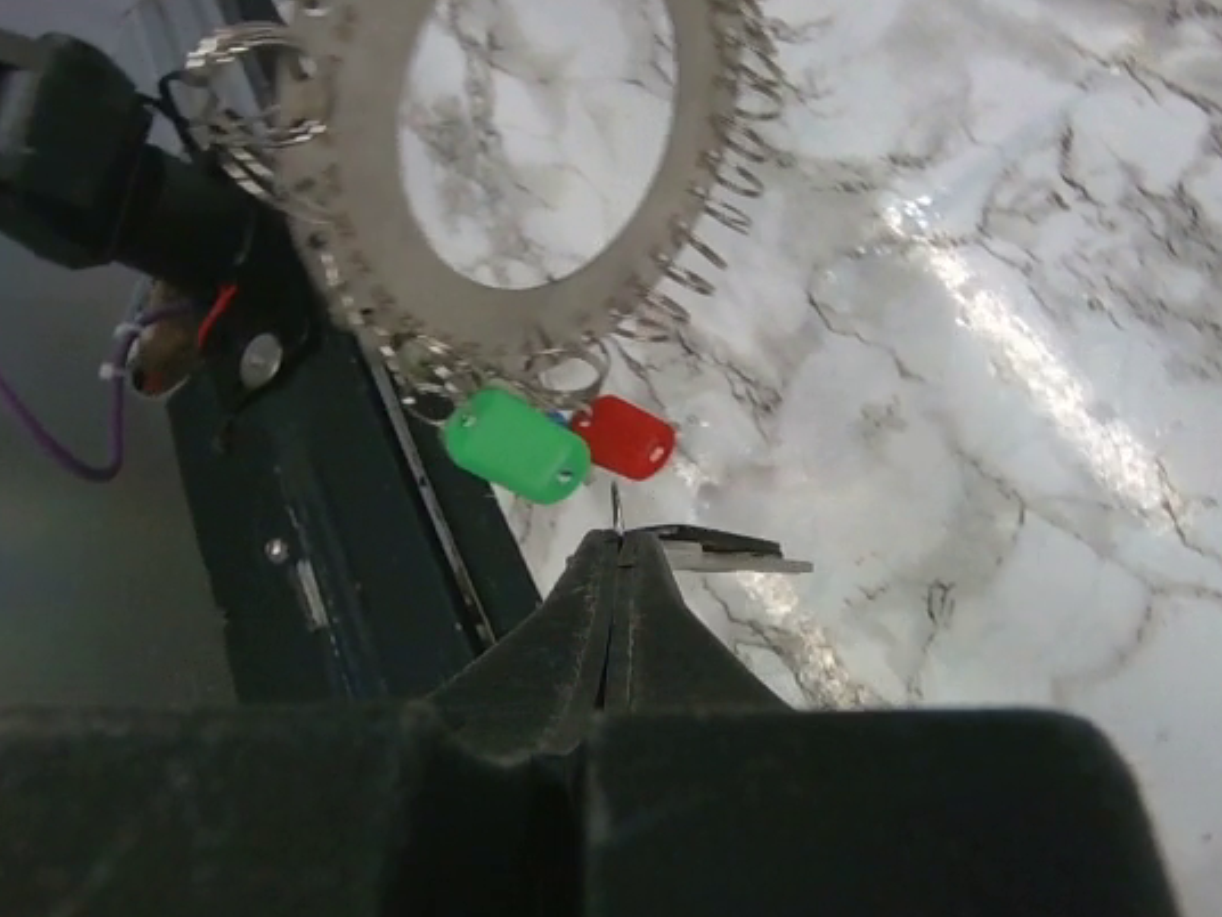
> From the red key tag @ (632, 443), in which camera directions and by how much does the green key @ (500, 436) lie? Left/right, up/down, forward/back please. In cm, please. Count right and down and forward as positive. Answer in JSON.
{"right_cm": -3.6, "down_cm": -0.3, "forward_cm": -4.5}
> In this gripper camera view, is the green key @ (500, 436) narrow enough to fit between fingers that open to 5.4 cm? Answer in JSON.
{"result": true}
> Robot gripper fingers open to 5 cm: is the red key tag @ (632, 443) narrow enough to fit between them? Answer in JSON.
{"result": true}
